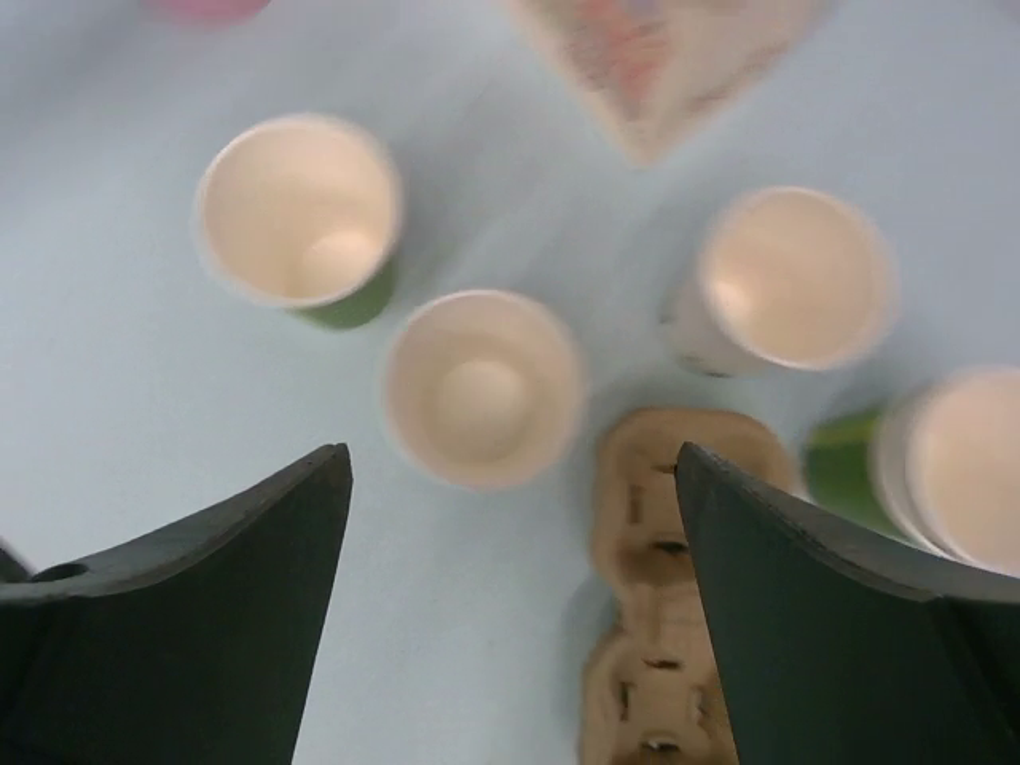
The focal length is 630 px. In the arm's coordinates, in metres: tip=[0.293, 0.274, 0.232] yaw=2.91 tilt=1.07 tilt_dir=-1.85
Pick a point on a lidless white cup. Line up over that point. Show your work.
Lidless white cup: pixel (298, 206)
Where the gripper would land: (495, 475)
Error right in the picture ≈ -0.102 m
Error up in the picture ≈ 0.141 m
Picture right, in the arm's axes = (cos(yaw), sin(yaw)) = (cos(2.91), sin(2.91)) = (-0.973, 0.230)
Picture up, in the arm's axes = (-sin(yaw), cos(yaw)) = (-0.230, -0.973)
Move = error right × picture right + error up × picture up = -0.102 × (-0.973, 0.230) + 0.141 × (-0.230, -0.973) = (0.067, -0.161) m
New position = tip + move = (0.293, 0.274) + (0.067, -0.161) = (0.360, 0.113) m
Length of the move = √(0.067² + (-0.161)²) = 0.174 m
Lined up already (within 0.02 m)? 0.174 ≥ 0.02, so no
